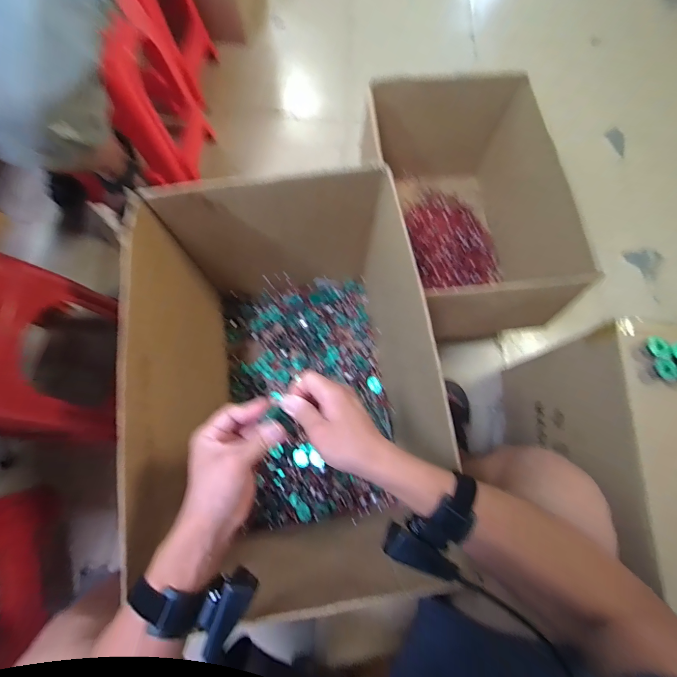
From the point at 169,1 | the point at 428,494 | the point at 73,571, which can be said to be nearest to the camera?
the point at 428,494

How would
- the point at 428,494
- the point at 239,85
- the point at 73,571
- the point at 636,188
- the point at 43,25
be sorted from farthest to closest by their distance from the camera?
the point at 239,85 → the point at 636,188 → the point at 73,571 → the point at 43,25 → the point at 428,494

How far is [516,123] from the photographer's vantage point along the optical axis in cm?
89.8

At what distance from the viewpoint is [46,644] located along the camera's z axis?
1.100 ft

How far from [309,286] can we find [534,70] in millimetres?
1587

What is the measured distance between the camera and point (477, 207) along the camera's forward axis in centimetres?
104.8

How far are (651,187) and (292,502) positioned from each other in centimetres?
164.4

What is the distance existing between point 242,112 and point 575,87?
4.947 feet

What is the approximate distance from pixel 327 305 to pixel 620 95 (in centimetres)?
153.9

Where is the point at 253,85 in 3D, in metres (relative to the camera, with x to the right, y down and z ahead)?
(-0.389, -1.152, 1.482)

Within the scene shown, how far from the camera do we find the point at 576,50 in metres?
1.462

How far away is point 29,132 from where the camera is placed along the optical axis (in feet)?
1.675

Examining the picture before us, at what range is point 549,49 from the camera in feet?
4.960

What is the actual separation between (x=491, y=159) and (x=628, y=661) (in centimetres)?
111.7

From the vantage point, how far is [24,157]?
525 millimetres

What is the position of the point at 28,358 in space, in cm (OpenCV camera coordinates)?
(-84.0, 5.3, 88.0)

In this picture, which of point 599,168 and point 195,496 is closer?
point 195,496

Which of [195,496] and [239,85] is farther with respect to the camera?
[239,85]

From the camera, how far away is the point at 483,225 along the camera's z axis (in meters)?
1.019

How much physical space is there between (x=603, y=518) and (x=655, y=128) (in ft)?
5.298

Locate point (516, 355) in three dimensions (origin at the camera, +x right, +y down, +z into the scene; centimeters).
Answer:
(50.8, 4.7, 92.8)

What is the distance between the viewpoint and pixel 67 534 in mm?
812

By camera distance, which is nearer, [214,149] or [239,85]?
[214,149]
